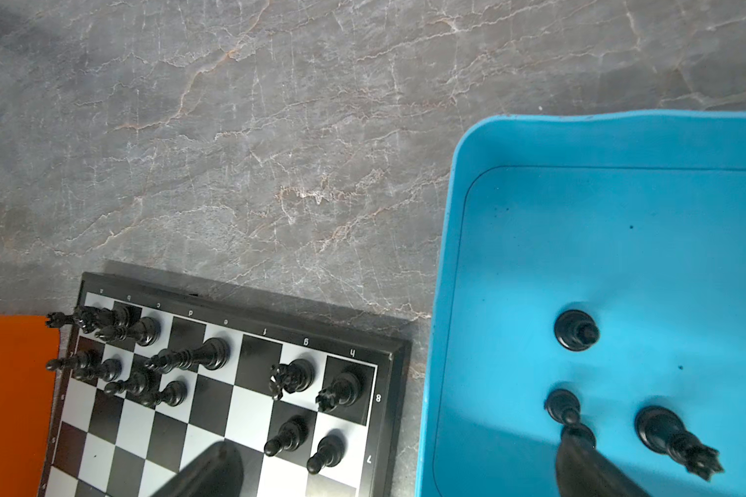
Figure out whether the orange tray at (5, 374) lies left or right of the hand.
left
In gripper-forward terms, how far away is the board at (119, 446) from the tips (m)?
0.100 m
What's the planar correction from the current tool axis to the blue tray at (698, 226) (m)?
0.150 m to the right; 0.031 m up
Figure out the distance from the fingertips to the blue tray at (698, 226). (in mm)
177 mm
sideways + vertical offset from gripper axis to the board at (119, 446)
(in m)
0.199 m to the left; 0.129 m down
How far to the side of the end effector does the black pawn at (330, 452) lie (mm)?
35 mm to the left
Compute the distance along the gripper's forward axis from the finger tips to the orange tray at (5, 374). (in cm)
14.0 cm
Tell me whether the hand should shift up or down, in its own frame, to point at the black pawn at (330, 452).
down
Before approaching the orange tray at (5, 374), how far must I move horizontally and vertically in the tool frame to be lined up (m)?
0.308 m to the left; 0.101 m down
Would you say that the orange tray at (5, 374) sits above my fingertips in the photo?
yes
